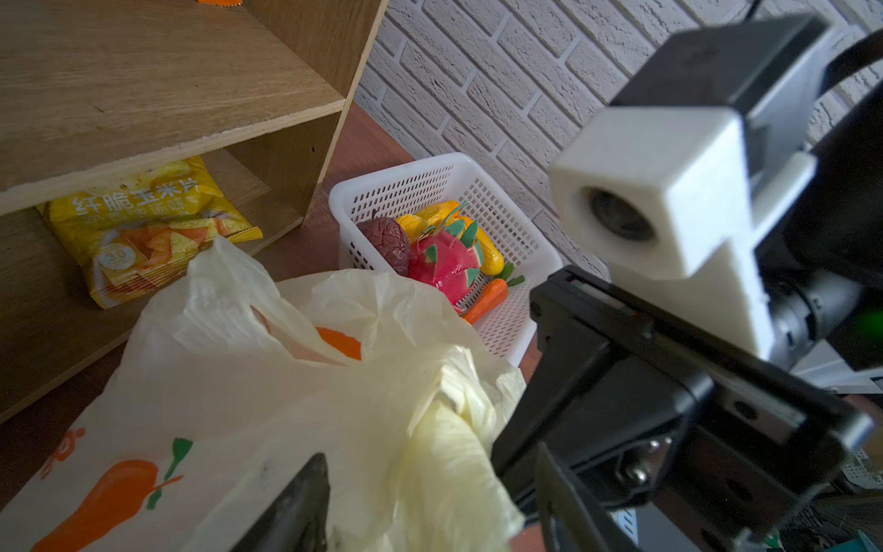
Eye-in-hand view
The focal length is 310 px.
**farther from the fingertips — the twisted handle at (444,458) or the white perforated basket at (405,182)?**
The white perforated basket

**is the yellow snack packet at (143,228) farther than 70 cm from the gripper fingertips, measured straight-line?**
No

